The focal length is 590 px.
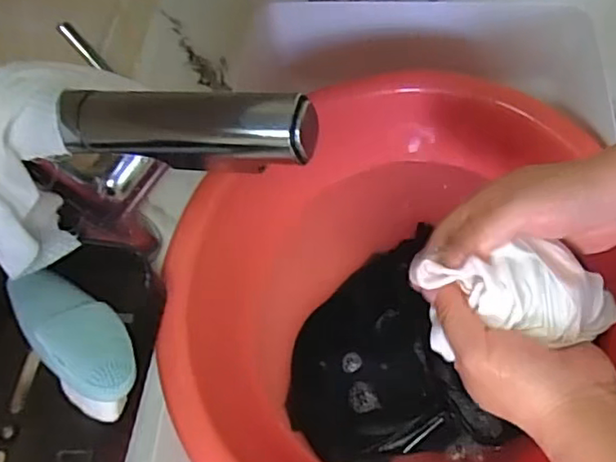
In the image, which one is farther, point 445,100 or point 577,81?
point 577,81

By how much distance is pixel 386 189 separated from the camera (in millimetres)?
556

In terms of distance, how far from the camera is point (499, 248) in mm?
336

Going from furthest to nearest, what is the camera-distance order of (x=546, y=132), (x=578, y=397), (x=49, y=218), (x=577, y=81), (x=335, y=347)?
(x=577, y=81) → (x=335, y=347) → (x=546, y=132) → (x=49, y=218) → (x=578, y=397)

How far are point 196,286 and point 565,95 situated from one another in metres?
0.415

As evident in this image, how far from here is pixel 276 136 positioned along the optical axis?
26.2 cm

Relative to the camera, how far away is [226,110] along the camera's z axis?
27.6 cm

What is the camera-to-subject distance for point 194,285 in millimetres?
513

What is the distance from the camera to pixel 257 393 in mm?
502

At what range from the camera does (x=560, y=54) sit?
0.557 m

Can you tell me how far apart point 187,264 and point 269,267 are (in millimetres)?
68

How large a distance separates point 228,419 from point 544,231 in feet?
0.930

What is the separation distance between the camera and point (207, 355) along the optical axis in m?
0.503

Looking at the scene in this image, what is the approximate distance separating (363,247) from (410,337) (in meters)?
0.099

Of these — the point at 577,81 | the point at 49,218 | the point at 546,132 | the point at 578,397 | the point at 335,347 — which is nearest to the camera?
the point at 578,397

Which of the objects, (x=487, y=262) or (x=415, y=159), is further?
(x=415, y=159)

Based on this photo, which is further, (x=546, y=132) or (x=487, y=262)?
(x=546, y=132)

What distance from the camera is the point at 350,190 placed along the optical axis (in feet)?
1.823

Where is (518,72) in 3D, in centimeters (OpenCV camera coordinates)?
(22.0, -16.6, 58.4)

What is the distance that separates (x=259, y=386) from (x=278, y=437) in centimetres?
4.3

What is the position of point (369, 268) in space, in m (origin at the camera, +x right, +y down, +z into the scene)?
(0.056, 0.032, 0.530)

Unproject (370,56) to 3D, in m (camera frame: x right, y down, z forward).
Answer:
(0.065, -0.183, 0.606)

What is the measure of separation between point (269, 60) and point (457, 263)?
0.362 meters
